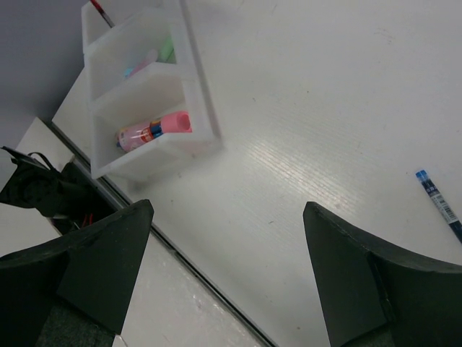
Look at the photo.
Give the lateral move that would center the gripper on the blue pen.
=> 20 centimetres right.
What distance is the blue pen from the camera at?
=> 29 centimetres.
